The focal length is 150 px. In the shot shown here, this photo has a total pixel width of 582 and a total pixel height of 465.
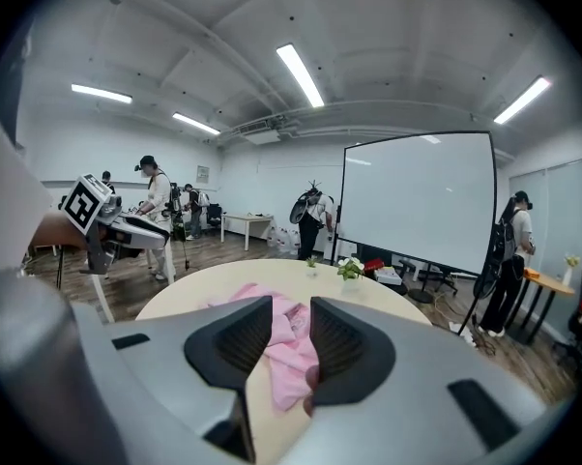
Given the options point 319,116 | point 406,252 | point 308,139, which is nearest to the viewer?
point 406,252

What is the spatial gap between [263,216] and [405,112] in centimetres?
436.6

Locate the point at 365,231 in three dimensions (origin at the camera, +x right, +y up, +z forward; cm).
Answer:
(63.0, 0.5, 114.4)

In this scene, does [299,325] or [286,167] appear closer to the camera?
[299,325]

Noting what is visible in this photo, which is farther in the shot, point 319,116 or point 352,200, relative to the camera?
point 319,116

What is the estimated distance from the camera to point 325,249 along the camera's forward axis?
3.15 meters

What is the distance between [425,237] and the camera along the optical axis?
767 millimetres

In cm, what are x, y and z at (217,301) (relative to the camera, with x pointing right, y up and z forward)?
(-25.4, -23.8, 44.7)

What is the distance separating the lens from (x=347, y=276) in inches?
22.53

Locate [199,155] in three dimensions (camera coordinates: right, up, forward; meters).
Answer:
(-3.013, 2.514, 3.957)

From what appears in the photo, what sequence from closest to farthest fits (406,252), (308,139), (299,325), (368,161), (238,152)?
(299,325)
(406,252)
(368,161)
(308,139)
(238,152)

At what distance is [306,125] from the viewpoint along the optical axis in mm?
3044

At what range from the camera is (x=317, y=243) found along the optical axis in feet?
10.97

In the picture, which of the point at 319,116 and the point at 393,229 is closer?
the point at 393,229

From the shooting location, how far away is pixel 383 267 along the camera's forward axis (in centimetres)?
138.1

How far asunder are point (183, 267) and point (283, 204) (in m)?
2.66

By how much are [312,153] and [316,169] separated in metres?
0.46

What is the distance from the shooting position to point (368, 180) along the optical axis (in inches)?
42.73

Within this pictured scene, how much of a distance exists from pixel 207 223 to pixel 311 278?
489.0 cm

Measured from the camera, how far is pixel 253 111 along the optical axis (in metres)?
2.95

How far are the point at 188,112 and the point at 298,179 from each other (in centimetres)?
335.3

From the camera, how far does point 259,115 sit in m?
3.13

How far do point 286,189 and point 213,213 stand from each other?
270.6cm
